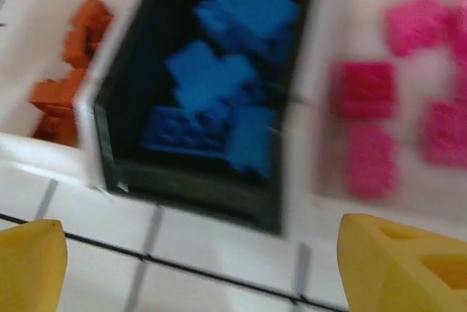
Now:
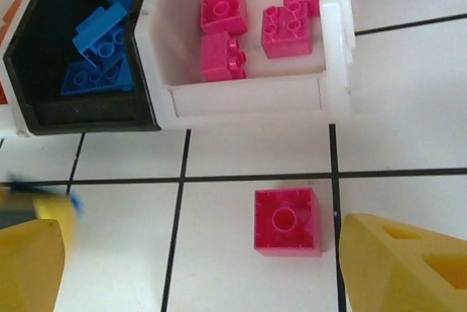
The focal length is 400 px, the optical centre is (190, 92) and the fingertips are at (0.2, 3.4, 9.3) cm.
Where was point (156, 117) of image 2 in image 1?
[286, 228]
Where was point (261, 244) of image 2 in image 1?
out of view
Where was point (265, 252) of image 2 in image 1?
out of view
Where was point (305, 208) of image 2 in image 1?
out of view
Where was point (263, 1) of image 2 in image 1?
[416, 79]
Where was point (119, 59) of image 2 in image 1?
[227, 121]
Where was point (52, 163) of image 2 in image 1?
[122, 224]
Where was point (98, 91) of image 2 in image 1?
[196, 157]
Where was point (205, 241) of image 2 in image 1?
out of view
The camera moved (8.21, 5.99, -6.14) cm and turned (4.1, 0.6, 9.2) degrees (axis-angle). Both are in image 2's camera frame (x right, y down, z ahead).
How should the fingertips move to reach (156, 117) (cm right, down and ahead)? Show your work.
Same point in image 1: (286, 228)
Lens distortion: small
Corrected for the turn = (286, 228) rotated by (-4.1, -0.6, -9.2) degrees = (307, 243)
Shift in x = 307 - 156 = 151 px
Pixels from centre = 307 - 190 = 117 px
Depth = (focal length · move right - pixels from centre · move ahead) / shift = (400 · 8.21 - 117 · (-6.14)) / 151 = (3284 - (-718.38)) / 151 = 4002.38 / 151 = 26.5 cm
Right of the camera = (x - centre x) · depth / focal length = (156 - 190) · 26.5 / 400 = -2.3 cm
Down from the camera = (y - centre y) · depth / focal length = (117 - 92) · 26.5 / 400 = 1.7 cm
From the fingertips = (right, down, depth) - fingertips = (-2.3, 1.7, 26.5) - (0.2, 3.4, 9.3) = (-2.5, -1.7, 17.2) cm
Would closing now pinch that exact spot? no
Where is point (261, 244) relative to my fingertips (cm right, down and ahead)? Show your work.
Same point in image 1: out of view, so can't triangulate
Estimated depth ≈ 20.6 cm
Right of the camera = (x - centre x) · depth / focal length = (261 - 190) · 20.6 / 400 = 3.7 cm
Down from the camera = (y - centre y) · depth / focal length = (244 - 92) · 20.6 / 400 = 7.8 cm
From the fingertips = (right, down, depth) - fingertips = (3.7, 7.8, 20.6) - (0.2, 3.4, 9.3) = (3.5, 4.4, 11.3) cm
Would closing now pinch that exact spot? no
